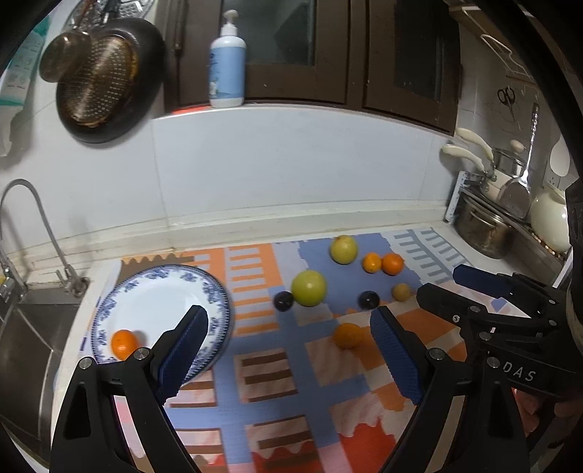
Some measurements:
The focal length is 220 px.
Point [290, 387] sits 20.6 centimeters from the camera.
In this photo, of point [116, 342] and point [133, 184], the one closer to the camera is point [116, 342].
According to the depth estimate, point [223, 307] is 27.8 centimeters from the camera.
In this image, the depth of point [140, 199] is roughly 33.9 centimeters.
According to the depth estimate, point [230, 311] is 29.1 centimeters from the camera.
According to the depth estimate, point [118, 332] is 20.0 centimeters from the camera.
